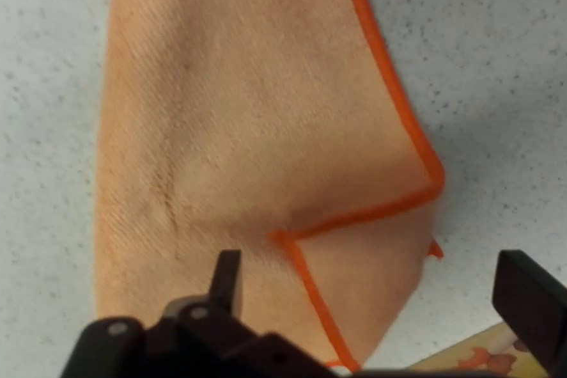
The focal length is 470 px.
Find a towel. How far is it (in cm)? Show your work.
Pixel: (267, 158)
Endpoints: (98, 150), (443, 181)
Span in pixels = sqrt((443 - 98)^2 + (181 - 150)^2) = 346 px
True span: about 16.1 cm
Depth = focal length * true span / span in pixels = 470 * 16.1 / 346 = 21.9 cm
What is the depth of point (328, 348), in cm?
26.5
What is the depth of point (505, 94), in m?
0.221
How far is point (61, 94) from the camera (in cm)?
18.0
